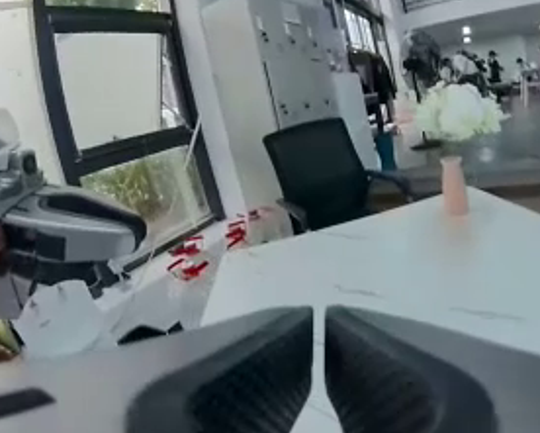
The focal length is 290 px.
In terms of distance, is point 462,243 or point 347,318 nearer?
point 347,318

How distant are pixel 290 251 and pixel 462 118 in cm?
46.2

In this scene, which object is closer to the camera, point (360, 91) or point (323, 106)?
point (323, 106)

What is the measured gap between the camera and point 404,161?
10.175 ft

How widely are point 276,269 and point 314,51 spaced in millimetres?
1897

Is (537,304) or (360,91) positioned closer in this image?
(537,304)

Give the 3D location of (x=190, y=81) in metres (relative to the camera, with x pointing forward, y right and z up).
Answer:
(1.972, -0.597, 0.947)

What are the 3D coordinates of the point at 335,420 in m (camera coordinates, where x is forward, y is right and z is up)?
(0.293, 0.062, -0.223)

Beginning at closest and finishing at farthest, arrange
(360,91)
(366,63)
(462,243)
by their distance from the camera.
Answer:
1. (462,243)
2. (360,91)
3. (366,63)

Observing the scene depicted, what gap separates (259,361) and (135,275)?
5.952 feet

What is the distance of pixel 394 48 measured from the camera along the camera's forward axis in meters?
4.194

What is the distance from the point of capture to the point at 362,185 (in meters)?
1.536

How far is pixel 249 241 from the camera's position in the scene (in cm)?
149.9

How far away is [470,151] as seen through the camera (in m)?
2.777

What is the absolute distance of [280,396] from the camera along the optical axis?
94 millimetres

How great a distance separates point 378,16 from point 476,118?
504.5 cm

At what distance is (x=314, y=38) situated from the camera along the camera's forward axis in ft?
6.416

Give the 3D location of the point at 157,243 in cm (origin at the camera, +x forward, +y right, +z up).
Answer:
(203.5, -77.2, -20.0)

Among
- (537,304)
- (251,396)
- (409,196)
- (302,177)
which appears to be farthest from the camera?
(302,177)

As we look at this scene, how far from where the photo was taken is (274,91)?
164.1 cm

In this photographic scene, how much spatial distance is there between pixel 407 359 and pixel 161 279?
5.400 feet

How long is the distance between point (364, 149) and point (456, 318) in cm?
245.0

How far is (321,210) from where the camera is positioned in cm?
151.8
